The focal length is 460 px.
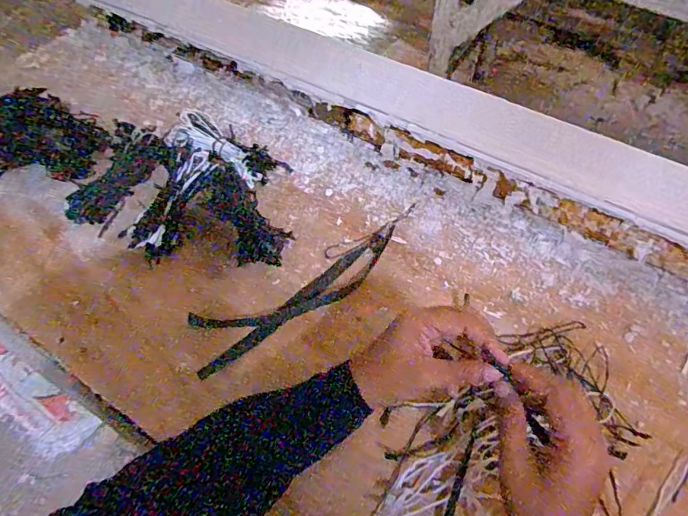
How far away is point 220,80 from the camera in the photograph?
28.83 inches

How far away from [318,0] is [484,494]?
99.12 inches

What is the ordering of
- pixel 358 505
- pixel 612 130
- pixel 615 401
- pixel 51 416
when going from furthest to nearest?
1. pixel 612 130
2. pixel 51 416
3. pixel 615 401
4. pixel 358 505

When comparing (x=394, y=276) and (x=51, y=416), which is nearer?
(x=394, y=276)

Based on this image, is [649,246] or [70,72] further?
[70,72]

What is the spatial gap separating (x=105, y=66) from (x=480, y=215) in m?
0.61

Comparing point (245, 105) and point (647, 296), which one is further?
point (245, 105)

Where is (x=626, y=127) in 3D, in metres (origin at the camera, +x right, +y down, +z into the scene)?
(1.213, -0.557, 1.929)

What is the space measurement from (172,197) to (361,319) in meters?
0.25

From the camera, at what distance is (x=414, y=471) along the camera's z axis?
0.40 m

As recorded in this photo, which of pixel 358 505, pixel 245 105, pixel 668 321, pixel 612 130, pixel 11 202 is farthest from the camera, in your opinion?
pixel 612 130

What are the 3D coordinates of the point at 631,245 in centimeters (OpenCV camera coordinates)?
(33.1, -1.5, 51.8)

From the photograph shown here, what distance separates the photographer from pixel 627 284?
512 mm

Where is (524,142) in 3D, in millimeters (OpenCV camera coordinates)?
(224, -144, 563)

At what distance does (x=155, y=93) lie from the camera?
2.301 feet

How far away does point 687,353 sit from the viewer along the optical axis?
464 mm

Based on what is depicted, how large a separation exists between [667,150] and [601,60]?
467mm

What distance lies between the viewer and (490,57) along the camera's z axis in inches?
72.73

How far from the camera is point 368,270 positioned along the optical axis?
523 millimetres

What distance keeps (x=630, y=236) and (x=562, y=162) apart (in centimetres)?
11.7

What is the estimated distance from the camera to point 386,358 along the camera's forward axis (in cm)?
46.1

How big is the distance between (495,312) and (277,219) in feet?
0.89

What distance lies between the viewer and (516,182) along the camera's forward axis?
1.815 feet
